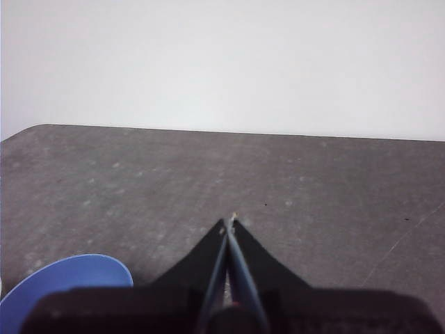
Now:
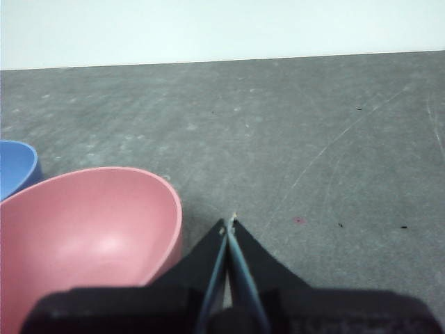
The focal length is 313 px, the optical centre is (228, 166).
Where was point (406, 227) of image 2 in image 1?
out of view
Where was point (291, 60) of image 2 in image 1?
[338, 141]
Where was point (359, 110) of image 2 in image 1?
[406, 220]
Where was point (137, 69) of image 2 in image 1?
[193, 136]
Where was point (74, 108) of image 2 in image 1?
[140, 183]
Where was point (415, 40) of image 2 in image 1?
out of view
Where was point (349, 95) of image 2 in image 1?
[396, 198]
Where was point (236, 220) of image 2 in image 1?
on the gripper
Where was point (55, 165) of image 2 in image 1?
[130, 255]
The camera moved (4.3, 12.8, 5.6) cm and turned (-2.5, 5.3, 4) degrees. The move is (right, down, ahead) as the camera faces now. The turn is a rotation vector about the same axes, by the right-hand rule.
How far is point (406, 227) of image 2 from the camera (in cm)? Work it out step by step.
In image 1: out of view, so can't triangulate
Estimated depth ≈ 27.5 cm
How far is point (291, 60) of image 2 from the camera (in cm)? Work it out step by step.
In image 1: (338, 141)
Lens distortion: small
Without the rotation = (338, 141) rotated by (2.5, -5.3, -4) degrees = (304, 122)
Shift in y = 122 - 60 = 62 px
Pixels from centre = 122 - 166 = -44 px
Depth = (focal length · move down - pixels from centre · move ahead) / shift = (313 · 12.8 - (-44) · 5.6) / 62 = (4006.4 - (-246.4)) / 62 = 4252.8 / 62 = 68.6 cm
